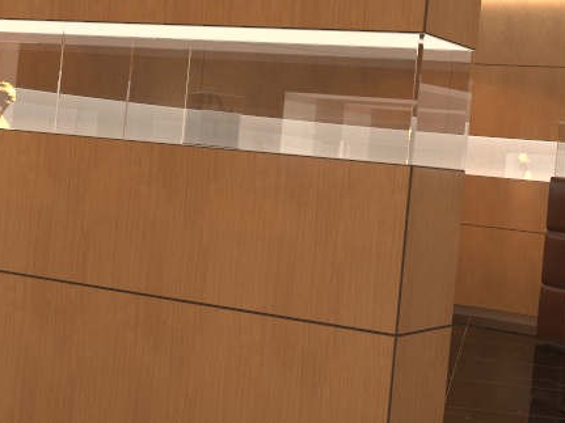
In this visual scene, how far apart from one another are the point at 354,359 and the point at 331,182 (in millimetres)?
550

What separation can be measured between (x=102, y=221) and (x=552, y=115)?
7.97m

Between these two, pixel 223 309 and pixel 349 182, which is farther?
pixel 223 309

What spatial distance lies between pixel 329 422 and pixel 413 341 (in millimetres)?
359

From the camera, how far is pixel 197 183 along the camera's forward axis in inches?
154

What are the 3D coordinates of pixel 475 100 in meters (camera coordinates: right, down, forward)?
(1.98, -1.15, 11.83)

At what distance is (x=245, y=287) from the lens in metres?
3.80

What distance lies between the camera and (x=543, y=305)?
33.8ft

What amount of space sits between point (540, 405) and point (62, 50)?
442 centimetres

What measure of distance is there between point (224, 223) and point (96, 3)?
0.95 m

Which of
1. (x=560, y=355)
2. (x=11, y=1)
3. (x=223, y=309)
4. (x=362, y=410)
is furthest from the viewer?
(x=560, y=355)

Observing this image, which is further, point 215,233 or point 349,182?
point 215,233

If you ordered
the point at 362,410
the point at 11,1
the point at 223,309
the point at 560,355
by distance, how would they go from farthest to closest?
the point at 560,355 → the point at 11,1 → the point at 223,309 → the point at 362,410

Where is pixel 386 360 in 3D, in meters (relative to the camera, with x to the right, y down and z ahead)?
(0.31, 0.45, 3.52)

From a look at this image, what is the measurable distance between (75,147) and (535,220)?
7930 mm

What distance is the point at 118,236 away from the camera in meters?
4.08

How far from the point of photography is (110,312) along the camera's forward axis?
4.09 meters

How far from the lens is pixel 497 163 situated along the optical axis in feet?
38.4

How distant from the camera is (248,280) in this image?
12.5 feet

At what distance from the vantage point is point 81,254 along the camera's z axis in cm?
417

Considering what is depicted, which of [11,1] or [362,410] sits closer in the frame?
[362,410]

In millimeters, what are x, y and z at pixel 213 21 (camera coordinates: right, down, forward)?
(-229, -631, 3881)

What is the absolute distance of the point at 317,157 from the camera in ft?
12.0
